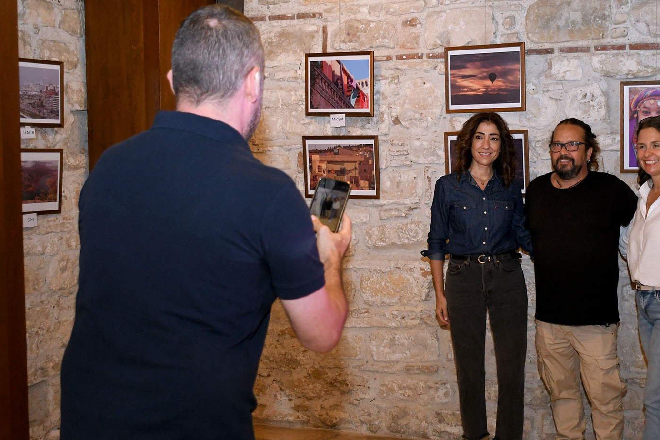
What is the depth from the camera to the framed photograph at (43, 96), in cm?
452.0
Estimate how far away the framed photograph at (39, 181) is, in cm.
452.3
